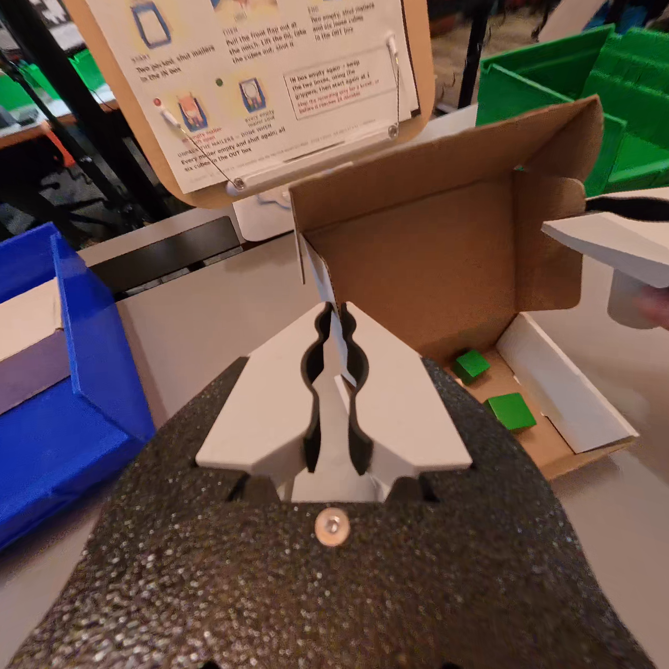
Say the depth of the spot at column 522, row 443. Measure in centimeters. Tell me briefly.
Roughly 21.5 centimeters.
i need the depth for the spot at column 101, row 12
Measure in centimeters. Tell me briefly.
It's 24.4 centimeters away.
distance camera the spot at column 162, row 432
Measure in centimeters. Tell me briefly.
Approximately 7.1 centimeters.
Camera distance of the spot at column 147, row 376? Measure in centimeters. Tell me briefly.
Depth: 30.9 centimeters.
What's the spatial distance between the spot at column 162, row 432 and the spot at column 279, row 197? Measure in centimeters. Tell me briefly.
Roughly 47.5 centimeters in a straight line.
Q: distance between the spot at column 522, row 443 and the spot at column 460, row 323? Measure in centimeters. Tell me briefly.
Looks like 10.4 centimeters.
